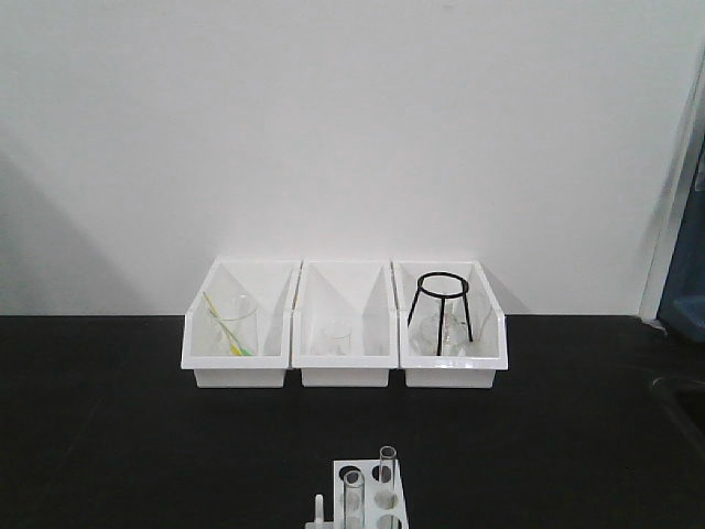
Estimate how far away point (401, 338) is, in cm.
79.1
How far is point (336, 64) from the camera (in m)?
0.834
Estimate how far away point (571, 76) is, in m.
0.844
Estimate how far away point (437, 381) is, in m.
0.813
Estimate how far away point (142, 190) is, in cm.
92.1
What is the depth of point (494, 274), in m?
0.977
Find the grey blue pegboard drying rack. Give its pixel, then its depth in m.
(683, 309), 0.940 m
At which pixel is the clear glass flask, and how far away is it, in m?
(452, 320), 0.866 m
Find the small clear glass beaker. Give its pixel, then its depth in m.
(337, 334), 0.929 m
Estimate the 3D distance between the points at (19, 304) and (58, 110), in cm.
38.0
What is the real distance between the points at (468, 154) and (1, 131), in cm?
75.3
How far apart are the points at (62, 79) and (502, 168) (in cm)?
71.4
